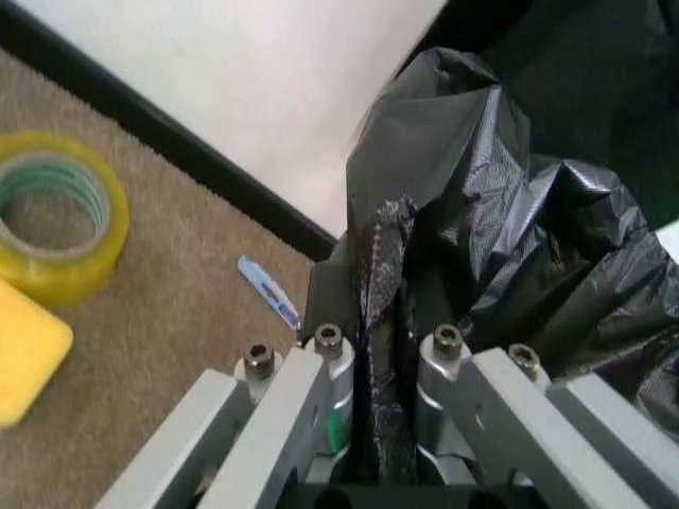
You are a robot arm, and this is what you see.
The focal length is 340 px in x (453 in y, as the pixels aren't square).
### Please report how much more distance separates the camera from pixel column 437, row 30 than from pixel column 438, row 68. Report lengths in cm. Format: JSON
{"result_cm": 18.1}

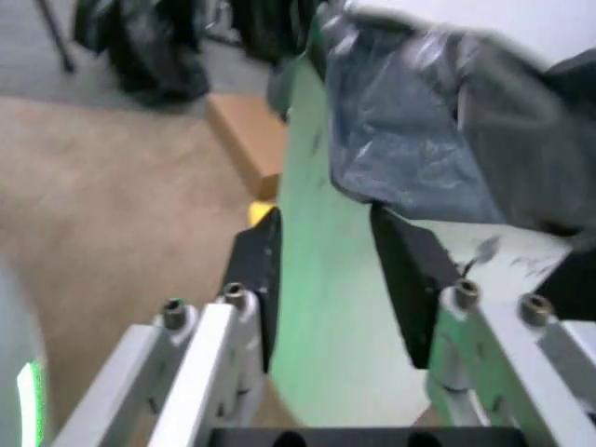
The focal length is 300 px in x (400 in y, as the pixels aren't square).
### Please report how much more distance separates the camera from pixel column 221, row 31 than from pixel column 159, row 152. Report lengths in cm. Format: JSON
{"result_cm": 52.2}

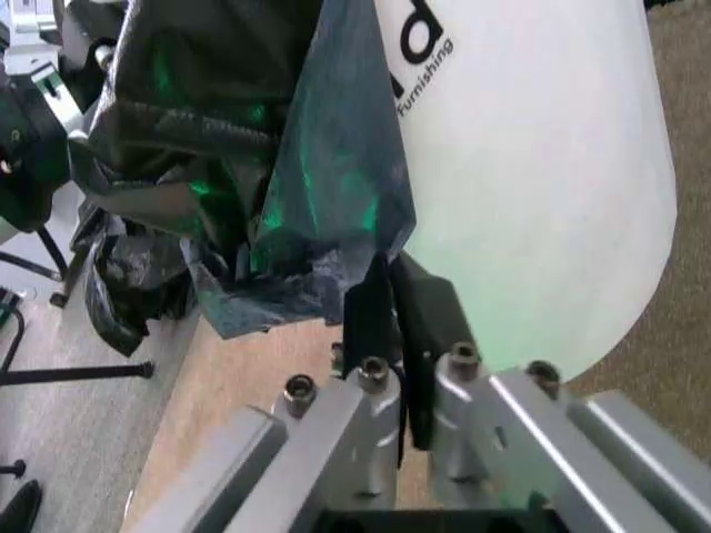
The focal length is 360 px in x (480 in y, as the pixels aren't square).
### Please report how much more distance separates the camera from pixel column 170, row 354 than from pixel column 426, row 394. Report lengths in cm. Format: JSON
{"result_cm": 73.8}

